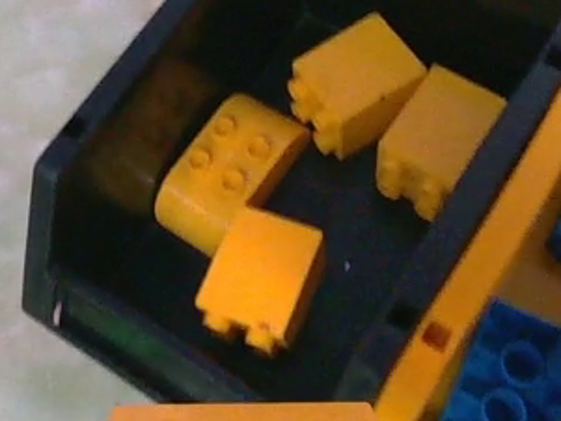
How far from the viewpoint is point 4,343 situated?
27.8cm

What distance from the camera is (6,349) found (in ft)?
0.909

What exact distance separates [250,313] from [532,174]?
0.097m

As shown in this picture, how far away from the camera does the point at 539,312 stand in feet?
0.856

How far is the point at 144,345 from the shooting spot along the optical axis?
0.231 m

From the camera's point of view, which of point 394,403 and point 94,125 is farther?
point 94,125

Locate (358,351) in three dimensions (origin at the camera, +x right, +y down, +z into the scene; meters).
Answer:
(0.020, 0.036, 0.188)

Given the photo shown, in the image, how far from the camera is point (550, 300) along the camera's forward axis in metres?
0.262

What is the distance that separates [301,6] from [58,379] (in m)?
0.182

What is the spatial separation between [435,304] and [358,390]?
0.030 m

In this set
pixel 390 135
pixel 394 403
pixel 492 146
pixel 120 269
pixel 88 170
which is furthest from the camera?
pixel 120 269

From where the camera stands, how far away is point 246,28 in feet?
0.904

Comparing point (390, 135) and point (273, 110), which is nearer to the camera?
point (390, 135)

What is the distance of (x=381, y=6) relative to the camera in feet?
0.927

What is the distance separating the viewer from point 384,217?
0.280m

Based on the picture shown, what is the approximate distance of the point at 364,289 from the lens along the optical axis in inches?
10.67

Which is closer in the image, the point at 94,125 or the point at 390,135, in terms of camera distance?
the point at 94,125

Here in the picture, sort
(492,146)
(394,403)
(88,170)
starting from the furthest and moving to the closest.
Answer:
(88,170), (492,146), (394,403)

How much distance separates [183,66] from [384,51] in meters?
0.075

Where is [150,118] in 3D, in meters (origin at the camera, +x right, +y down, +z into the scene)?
(-0.045, -0.031, 0.245)

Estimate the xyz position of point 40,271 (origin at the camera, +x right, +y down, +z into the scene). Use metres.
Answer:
(-0.080, 0.020, 0.236)

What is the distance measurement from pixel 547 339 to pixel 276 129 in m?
0.119

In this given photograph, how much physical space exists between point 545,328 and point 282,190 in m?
0.108
